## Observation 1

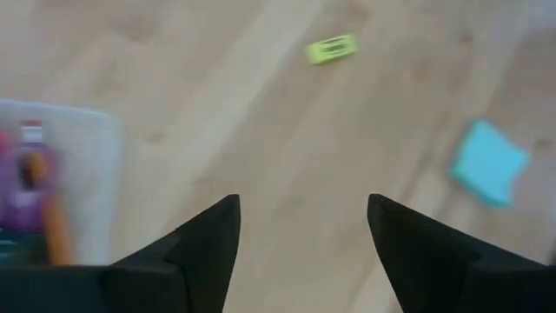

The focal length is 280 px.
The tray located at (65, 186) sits 21.2 cm from the gripper's fingertips.
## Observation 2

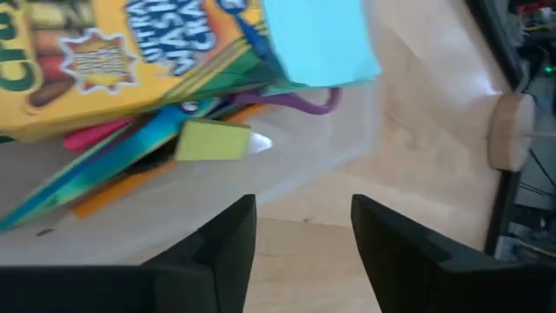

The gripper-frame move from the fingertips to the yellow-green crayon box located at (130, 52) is 6.0 cm left, 5.7 cm up and 0.3 cm forward.
